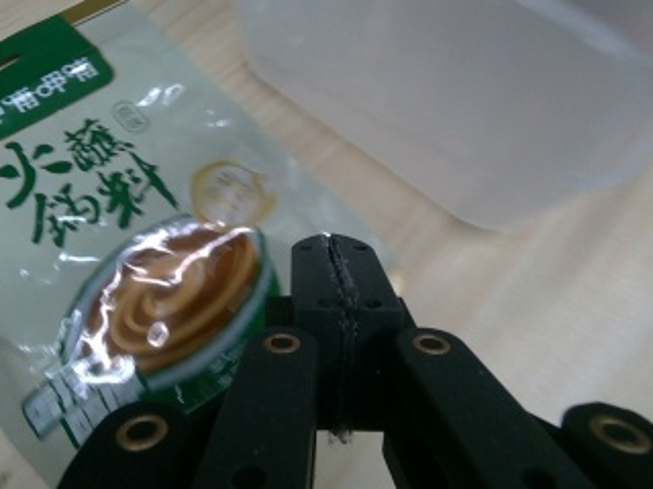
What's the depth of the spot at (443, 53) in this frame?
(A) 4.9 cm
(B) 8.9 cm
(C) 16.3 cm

(C) 16.3 cm

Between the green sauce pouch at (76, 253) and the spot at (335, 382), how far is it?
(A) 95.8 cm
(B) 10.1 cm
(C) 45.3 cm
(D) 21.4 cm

(B) 10.1 cm

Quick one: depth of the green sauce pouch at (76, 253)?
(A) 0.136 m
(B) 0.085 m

(A) 0.136 m

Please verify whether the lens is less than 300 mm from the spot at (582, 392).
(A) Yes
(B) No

(A) Yes

